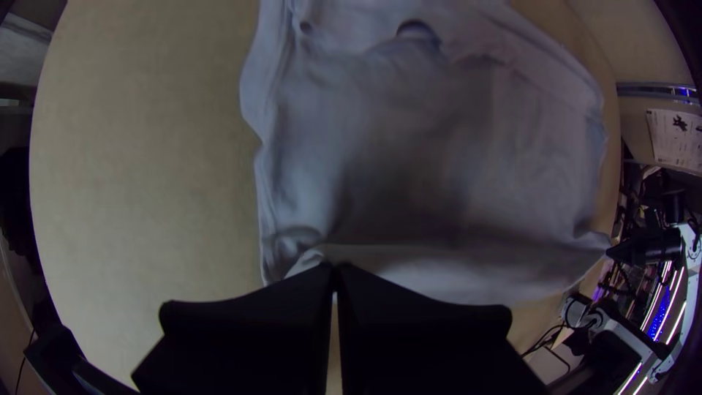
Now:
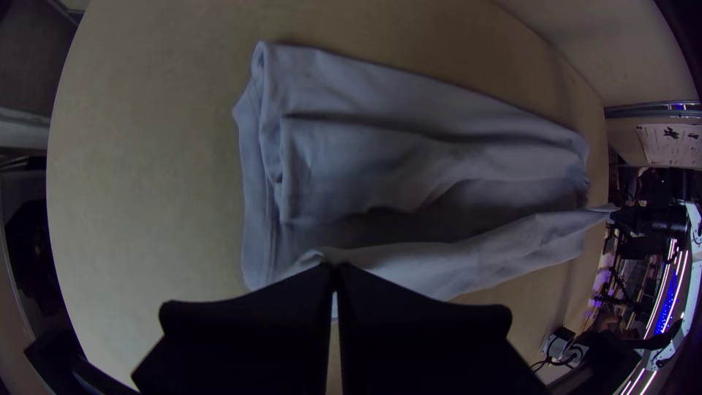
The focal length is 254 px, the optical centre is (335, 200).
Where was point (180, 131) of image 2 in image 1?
out of view
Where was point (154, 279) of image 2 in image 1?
[127, 122]
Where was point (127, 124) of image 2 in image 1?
out of view
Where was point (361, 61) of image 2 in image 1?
out of view
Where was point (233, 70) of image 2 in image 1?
out of view
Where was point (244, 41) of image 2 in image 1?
out of view
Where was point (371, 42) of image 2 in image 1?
out of view
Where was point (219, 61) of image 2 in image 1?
out of view
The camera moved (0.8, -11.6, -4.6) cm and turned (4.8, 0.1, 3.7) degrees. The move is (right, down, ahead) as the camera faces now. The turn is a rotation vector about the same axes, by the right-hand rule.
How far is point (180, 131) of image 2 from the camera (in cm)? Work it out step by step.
Match in image 1: out of view, so can't triangulate
Depth by eye ~ 19.1 cm
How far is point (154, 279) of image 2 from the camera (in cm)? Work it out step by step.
Match in image 1: (127, 122)
Lens distortion: too large to triangulate
Depth by eye ~ 19.2 cm
